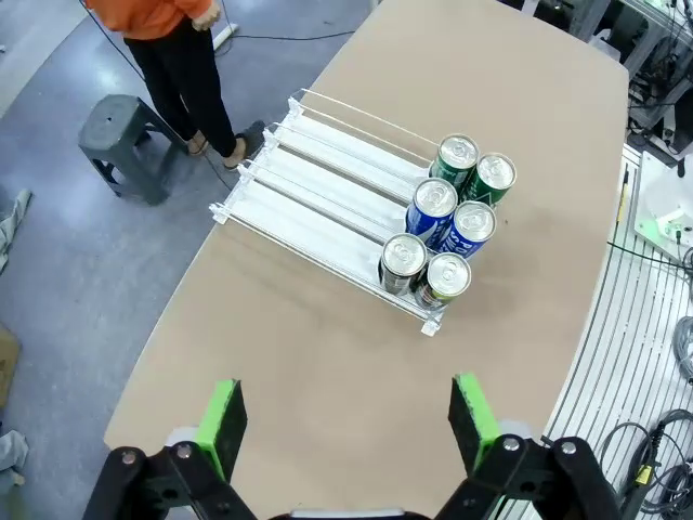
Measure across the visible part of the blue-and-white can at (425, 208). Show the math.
Real span ≈ 5.2 cm
Edges: (411, 202), (451, 220)
Span in the image = √((451 - 411)² + (220 - 202)²) = 44 px
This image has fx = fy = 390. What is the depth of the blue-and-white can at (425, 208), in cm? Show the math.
Depth = focal length × real span / span in the image = 390 × 5.2 / 44 = 46.1 cm
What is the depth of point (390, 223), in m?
0.580
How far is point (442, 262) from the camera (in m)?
0.438
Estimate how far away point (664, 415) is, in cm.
59.2
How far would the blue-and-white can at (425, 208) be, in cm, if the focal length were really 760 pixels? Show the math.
Depth = focal length × real span / span in the image = 760 × 5.2 / 44 = 89.8 cm
